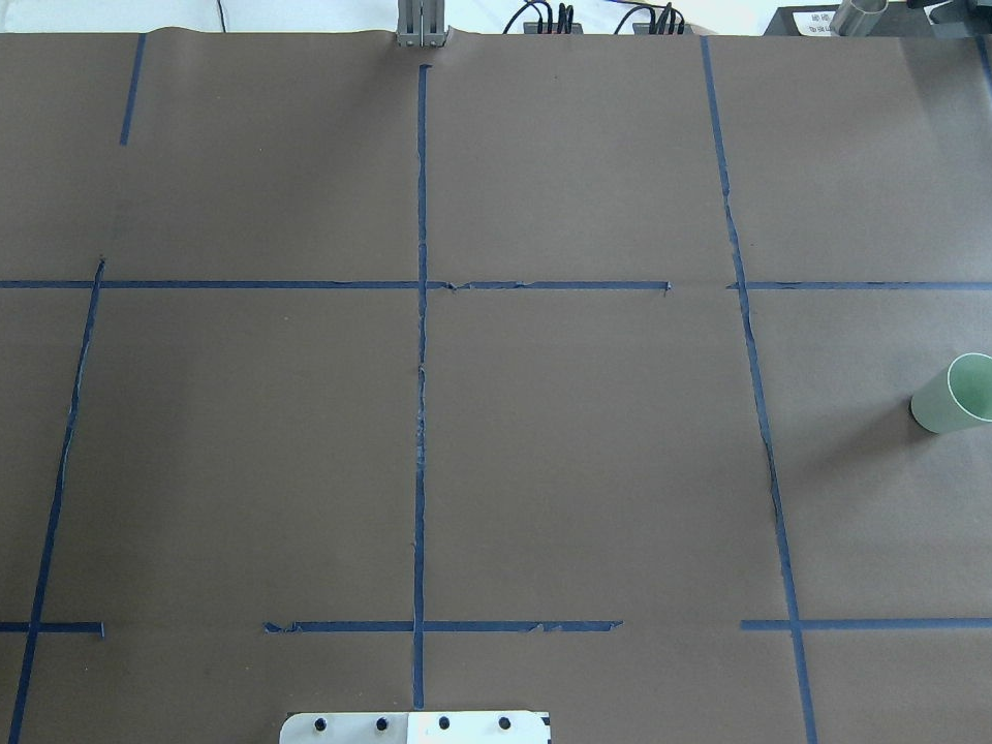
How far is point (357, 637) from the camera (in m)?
0.752
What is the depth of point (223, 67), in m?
1.014
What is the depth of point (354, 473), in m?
0.813
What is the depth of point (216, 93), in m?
0.994
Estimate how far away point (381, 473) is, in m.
0.814
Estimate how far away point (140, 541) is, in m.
0.787
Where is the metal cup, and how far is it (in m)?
(856, 18), 1.075 m
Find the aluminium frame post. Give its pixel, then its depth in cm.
(421, 23), 99.4 cm
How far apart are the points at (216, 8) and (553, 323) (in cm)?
80.8
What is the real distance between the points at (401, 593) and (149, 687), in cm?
27.2
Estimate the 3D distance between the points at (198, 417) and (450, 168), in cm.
45.4
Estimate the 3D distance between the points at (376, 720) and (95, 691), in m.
0.291
